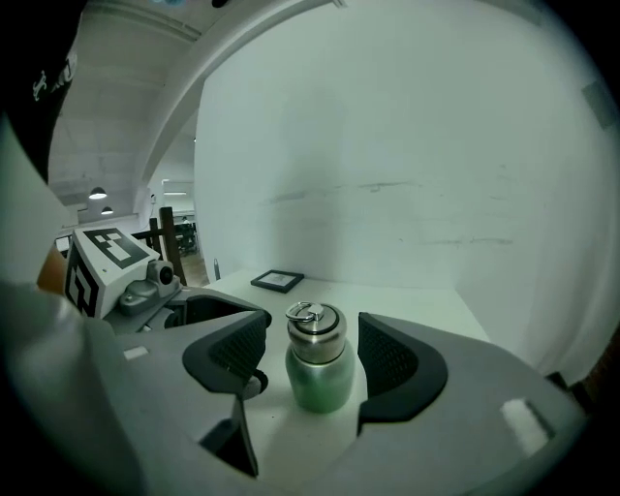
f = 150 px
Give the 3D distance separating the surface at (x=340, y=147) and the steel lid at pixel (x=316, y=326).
about 42.4 cm
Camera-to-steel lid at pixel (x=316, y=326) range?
about 10.6 cm
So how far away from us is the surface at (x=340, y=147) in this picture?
about 35.9 cm
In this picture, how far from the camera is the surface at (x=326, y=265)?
about 45.9 cm
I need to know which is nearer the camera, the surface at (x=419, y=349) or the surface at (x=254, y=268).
the surface at (x=419, y=349)
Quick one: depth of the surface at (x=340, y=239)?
about 42.1 cm
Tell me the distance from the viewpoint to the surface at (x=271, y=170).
about 46.9 cm
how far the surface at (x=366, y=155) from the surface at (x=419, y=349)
about 41.3 cm
